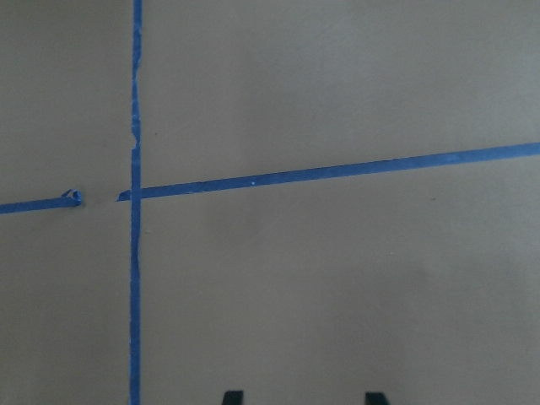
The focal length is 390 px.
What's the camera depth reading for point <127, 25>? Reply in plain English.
From where the picture was taken, point <127, 25> is about 402 mm away.
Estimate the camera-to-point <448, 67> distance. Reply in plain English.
Point <448, 67> has a depth from the camera of 331 mm.
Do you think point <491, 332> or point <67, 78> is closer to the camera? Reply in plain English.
Of the two, point <491, 332> and point <67, 78>, the one nearest the camera is point <491, 332>.
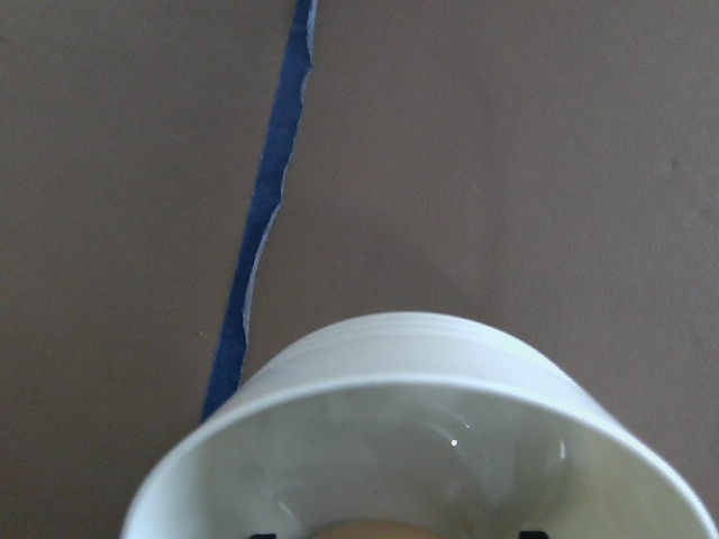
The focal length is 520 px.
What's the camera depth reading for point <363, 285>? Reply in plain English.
From where the picture was taken, point <363, 285> is about 170 mm away.
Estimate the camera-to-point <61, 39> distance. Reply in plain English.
Point <61, 39> has a depth from the camera of 180 mm.
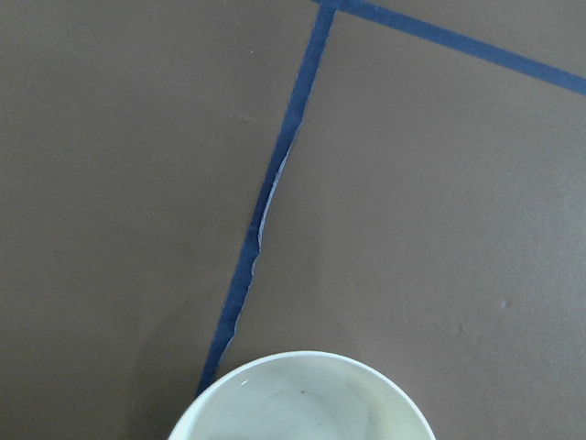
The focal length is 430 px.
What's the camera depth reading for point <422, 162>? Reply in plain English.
From where the picture was taken, point <422, 162> is about 240 mm away.
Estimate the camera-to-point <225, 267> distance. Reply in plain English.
Point <225, 267> has a depth from the camera of 227 mm.
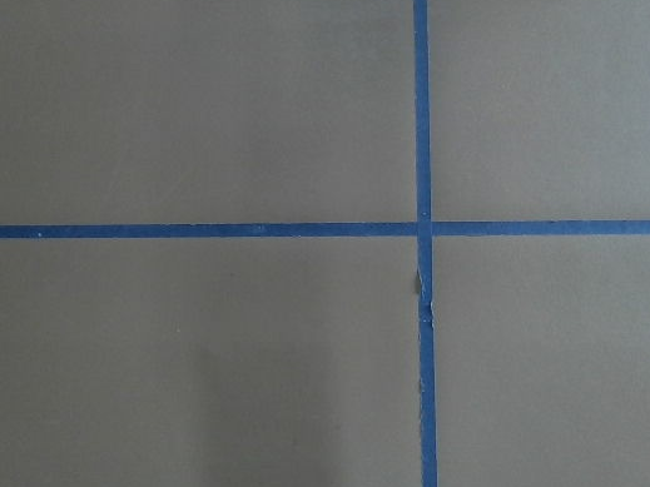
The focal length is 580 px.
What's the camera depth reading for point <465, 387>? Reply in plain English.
From where the picture was taken, point <465, 387> is about 402 mm away.
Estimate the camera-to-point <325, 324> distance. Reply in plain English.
Point <325, 324> has a depth from the camera of 412 mm.
